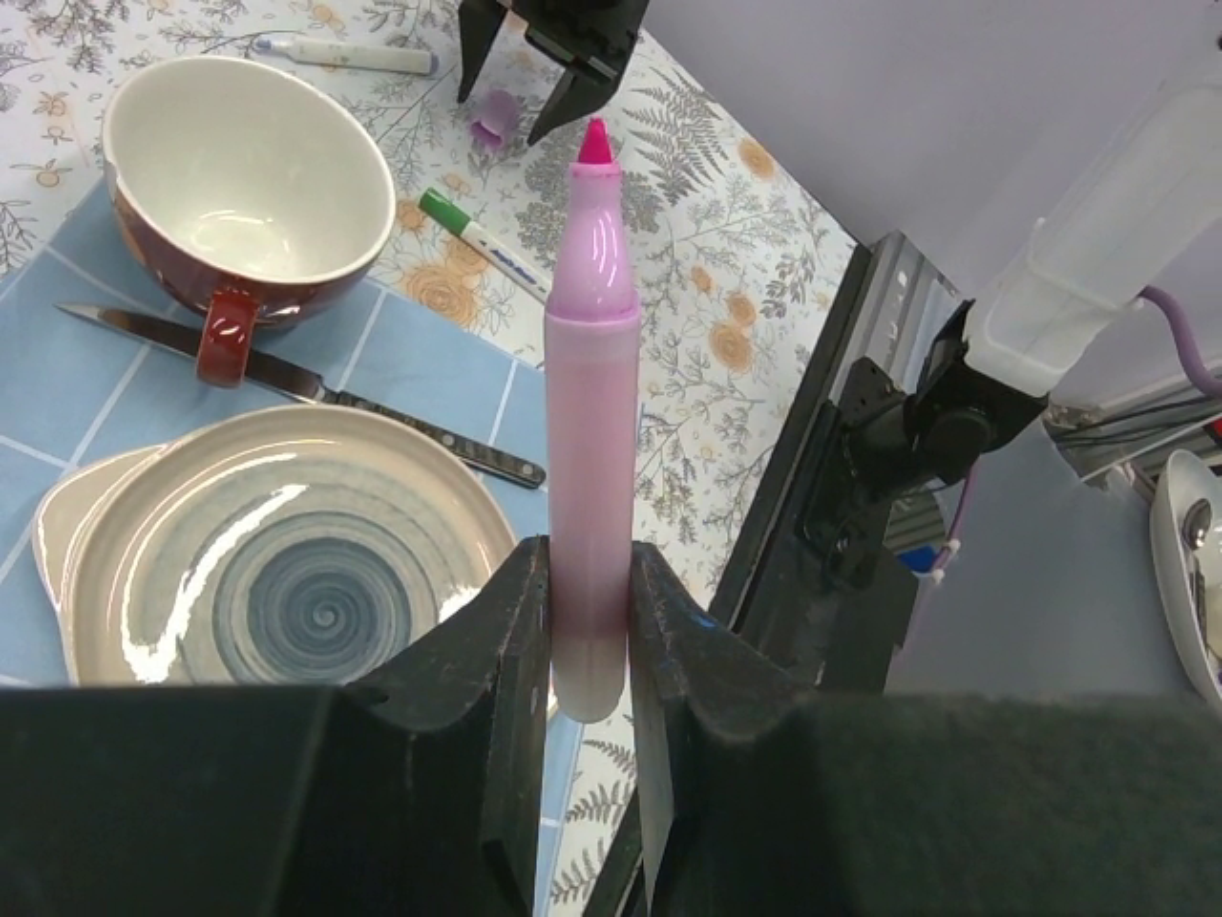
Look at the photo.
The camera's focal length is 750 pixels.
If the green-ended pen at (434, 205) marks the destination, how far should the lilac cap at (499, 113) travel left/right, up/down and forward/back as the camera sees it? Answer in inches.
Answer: left 1.2 inches / down 3.1 inches / back 2.1 inches
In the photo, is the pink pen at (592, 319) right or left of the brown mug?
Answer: right
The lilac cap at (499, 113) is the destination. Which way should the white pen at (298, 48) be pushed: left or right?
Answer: right
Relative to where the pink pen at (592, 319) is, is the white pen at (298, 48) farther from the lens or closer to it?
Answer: farther
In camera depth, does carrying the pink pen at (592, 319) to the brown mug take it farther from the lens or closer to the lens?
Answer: farther
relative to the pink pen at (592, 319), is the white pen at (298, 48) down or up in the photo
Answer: up
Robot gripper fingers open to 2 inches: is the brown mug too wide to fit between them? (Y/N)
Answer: Y
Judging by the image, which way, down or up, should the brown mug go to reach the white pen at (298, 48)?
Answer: up
